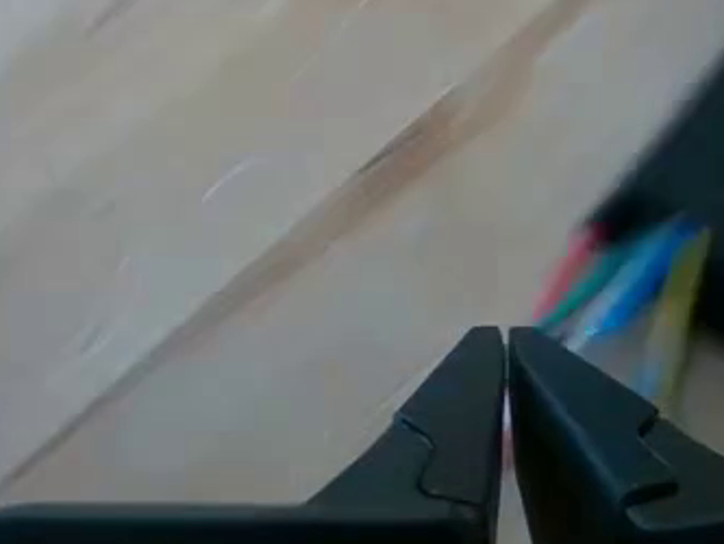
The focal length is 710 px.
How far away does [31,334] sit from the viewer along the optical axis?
0.525ft

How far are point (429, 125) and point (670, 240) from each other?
0.060 metres

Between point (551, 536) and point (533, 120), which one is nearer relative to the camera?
point (551, 536)

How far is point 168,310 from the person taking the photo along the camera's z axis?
159 mm

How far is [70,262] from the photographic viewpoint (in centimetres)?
16.2

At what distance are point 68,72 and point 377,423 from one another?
10.9 cm

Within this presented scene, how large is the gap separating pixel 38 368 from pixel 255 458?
51mm

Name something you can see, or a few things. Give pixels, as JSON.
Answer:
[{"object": "cables", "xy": [625, 279]}]

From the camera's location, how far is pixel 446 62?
0.164 m

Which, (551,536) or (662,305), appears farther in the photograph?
(662,305)

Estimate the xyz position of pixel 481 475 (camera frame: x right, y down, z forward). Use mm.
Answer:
(11, 18, 62)

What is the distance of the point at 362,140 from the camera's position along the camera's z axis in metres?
0.162

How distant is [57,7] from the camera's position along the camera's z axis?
17.4 cm

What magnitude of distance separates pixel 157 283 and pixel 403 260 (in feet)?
0.178

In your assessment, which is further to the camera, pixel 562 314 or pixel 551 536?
pixel 562 314

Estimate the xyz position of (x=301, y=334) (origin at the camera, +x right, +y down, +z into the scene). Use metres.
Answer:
(-0.013, 0.013, 0.155)

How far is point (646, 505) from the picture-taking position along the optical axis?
56mm

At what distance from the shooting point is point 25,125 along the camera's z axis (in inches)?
6.65
